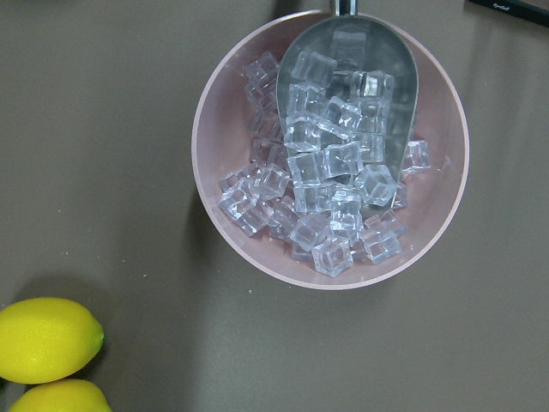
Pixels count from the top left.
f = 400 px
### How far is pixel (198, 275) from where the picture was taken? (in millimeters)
Roughly 372 mm.

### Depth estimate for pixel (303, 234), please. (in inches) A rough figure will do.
Roughly 12 in.

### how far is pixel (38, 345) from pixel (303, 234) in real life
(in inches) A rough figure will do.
Roughly 9 in.

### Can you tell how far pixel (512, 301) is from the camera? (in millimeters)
Roughly 392 mm.

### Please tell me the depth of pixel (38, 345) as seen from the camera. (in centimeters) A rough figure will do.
Roughly 31 cm.

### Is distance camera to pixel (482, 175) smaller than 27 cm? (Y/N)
N.

